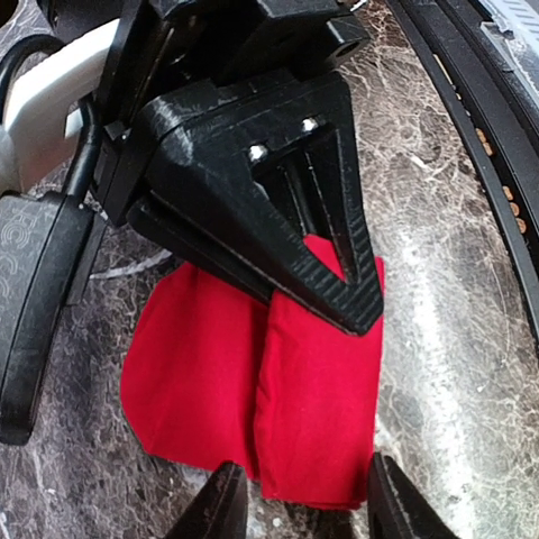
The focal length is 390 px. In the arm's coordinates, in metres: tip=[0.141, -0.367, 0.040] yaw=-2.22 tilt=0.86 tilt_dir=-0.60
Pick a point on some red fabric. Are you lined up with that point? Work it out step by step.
Red fabric: pixel (283, 410)
Going straight down, the gripper lands at: (308, 469)
Error right in the picture ≈ -0.007 m
Error up in the picture ≈ 0.017 m
Picture right, in the arm's axes = (cos(yaw), sin(yaw)) = (cos(-2.22), sin(-2.22)) = (-0.605, -0.797)
Picture up, in the arm's axes = (-sin(yaw), cos(yaw)) = (0.797, -0.605)
Move = error right · picture right + error up · picture up = -0.007 · (-0.605, -0.797) + 0.017 · (0.797, -0.605) = (0.018, -0.005) m
Goal = tip + move = (0.141, -0.367) + (0.018, -0.005) = (0.159, -0.372) m
Length of the move = √(0.018² + (-0.005)²) = 0.019 m
Lined up (within 0.02 m)? 0.019 < 0.02, so yes
